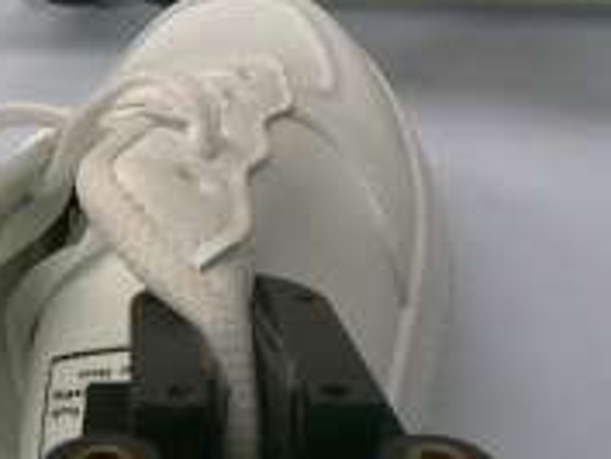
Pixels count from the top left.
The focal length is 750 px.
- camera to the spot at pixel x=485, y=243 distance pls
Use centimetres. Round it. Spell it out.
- twenty-seven centimetres
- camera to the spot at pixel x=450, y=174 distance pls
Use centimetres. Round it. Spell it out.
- twenty-nine centimetres
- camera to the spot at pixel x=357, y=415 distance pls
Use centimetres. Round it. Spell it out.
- eight centimetres
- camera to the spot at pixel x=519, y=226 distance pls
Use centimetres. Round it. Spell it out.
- twenty-six centimetres
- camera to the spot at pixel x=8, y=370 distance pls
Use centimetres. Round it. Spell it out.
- fifteen centimetres
